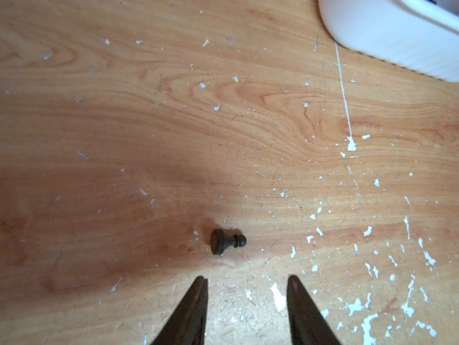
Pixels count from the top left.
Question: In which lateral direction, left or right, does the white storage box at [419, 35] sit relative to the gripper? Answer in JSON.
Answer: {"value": "right"}

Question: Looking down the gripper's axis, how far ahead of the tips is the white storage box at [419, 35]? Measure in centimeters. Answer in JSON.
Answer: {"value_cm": 12.7}

